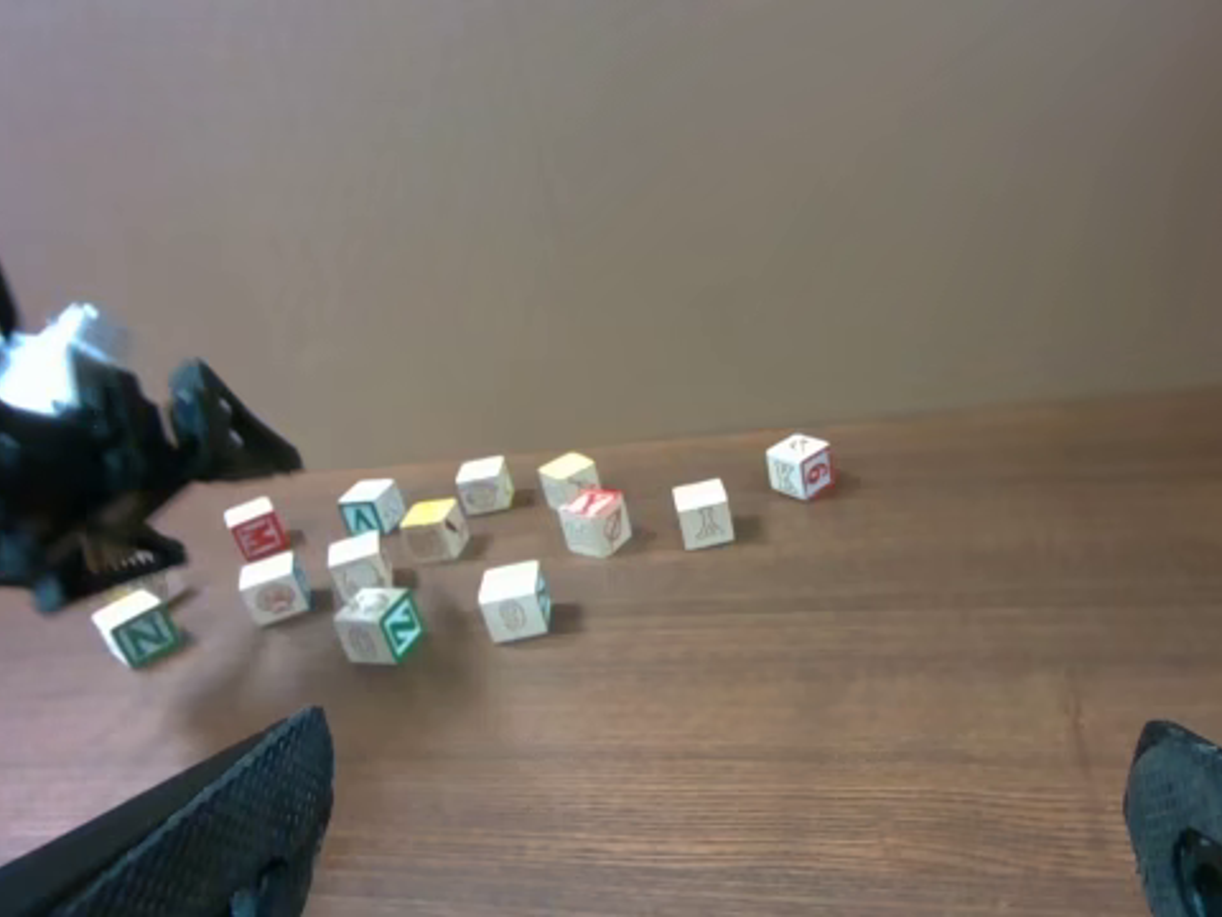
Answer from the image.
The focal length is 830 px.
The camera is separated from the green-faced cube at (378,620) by 42.5 centimeters.
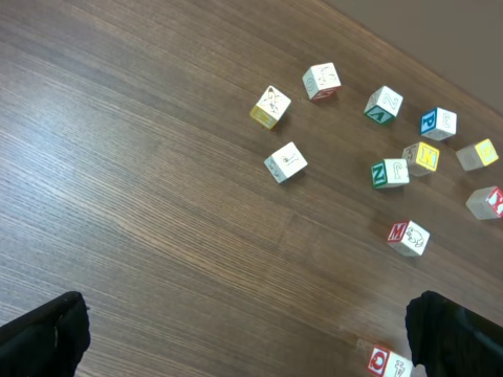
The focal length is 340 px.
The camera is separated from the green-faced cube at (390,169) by 39.1 centimeters.
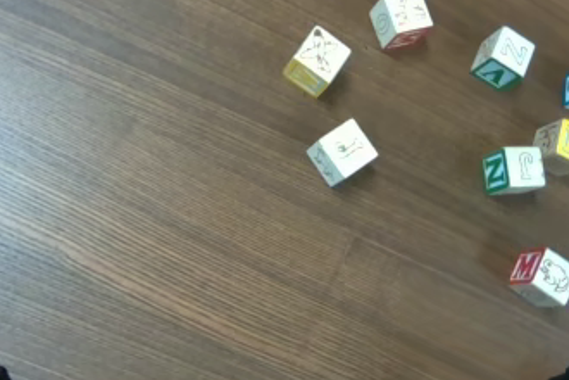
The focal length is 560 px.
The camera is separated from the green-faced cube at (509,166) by 39.0 centimeters.
